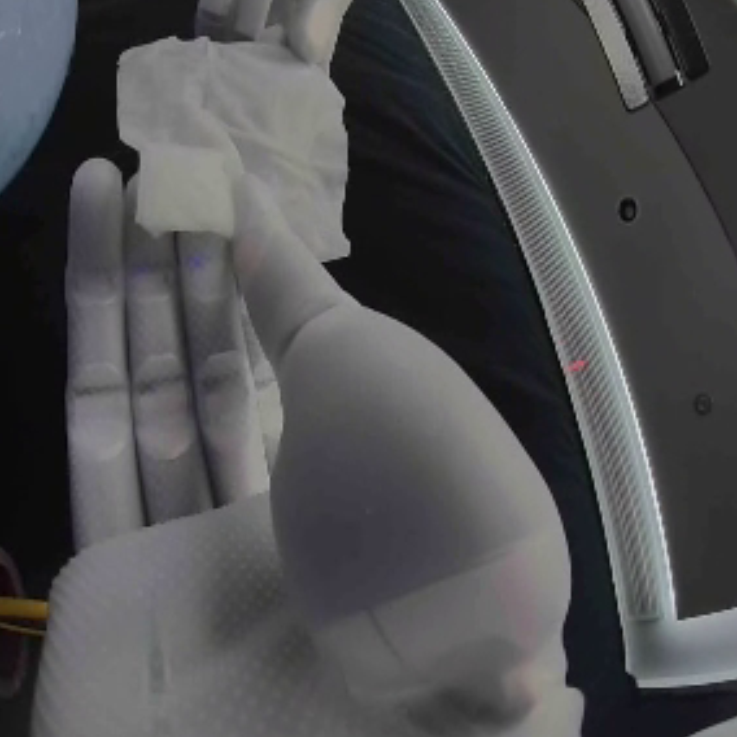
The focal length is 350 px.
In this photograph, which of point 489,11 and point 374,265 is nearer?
point 374,265

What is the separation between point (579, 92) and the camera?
1066 millimetres

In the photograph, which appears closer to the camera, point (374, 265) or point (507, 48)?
point (374, 265)

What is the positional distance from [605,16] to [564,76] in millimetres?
1085

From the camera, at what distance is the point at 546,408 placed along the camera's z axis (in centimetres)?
115.6

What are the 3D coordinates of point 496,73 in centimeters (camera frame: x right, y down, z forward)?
(63.3, -108.4, 134.6)

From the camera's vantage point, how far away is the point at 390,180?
103.5 centimetres

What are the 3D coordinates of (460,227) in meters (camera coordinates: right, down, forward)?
(0.331, -0.393, 1.169)

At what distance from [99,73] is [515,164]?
152.1 cm

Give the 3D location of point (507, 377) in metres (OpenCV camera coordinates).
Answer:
(0.446, 0.029, 1.081)

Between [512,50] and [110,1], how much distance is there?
1630mm

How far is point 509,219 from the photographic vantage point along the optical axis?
1383 mm

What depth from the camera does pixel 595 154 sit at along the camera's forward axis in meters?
1.068

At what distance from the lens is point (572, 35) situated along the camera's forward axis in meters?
1.031

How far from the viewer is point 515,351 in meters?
1.143

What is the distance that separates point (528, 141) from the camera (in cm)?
128.7

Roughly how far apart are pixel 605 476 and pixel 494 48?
1.578m

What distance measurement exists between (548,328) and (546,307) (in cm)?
6.7

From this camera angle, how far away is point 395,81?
124.7cm

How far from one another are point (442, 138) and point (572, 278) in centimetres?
68.5
